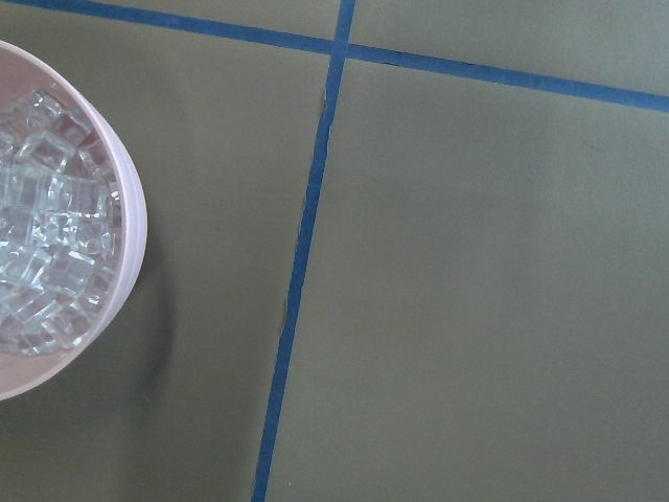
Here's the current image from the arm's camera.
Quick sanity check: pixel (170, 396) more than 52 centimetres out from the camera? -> No.
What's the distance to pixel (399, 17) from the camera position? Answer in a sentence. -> Pixel (399, 17) sits 33.4 centimetres from the camera.
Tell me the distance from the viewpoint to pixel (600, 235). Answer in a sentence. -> The camera sees pixel (600, 235) at a depth of 33.5 centimetres.
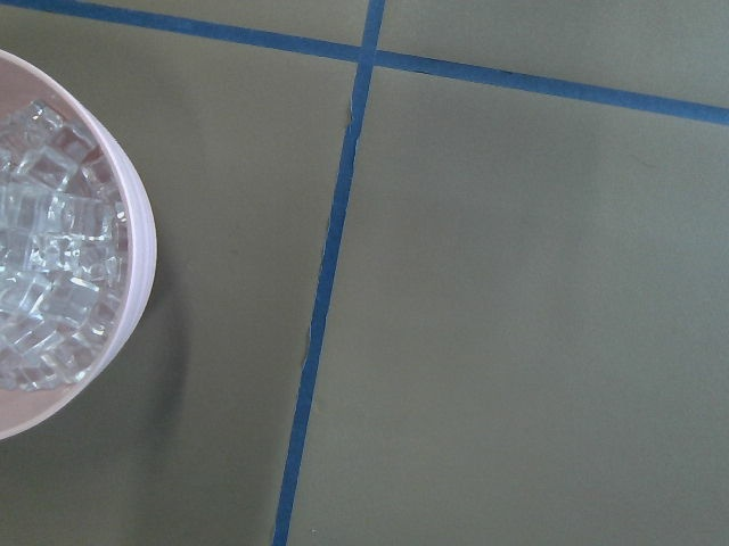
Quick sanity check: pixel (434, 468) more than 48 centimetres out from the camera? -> No.
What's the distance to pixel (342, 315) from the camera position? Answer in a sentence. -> Pixel (342, 315) sits 34.5 centimetres from the camera.
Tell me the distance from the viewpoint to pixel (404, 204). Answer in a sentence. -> The camera sees pixel (404, 204) at a depth of 34.0 centimetres.
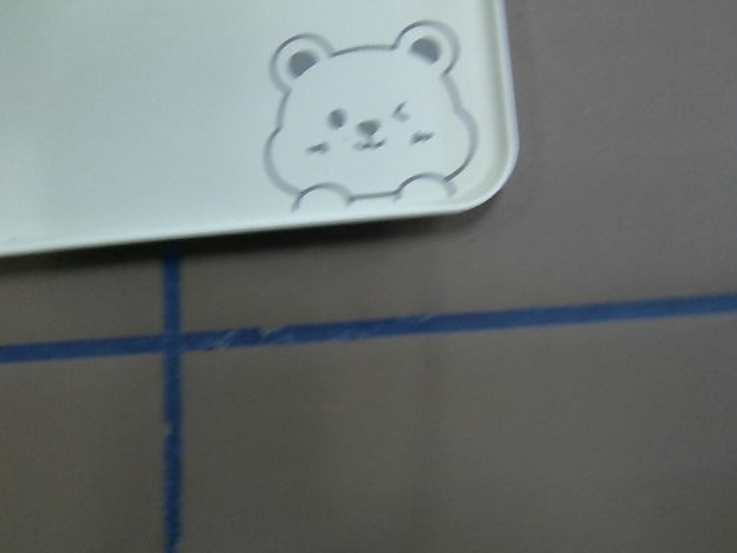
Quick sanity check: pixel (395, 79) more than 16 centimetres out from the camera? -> Yes.
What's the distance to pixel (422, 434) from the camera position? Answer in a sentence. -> Pixel (422, 434) sits 31.6 centimetres from the camera.
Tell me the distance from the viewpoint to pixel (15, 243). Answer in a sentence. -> The camera sees pixel (15, 243) at a depth of 33.4 centimetres.
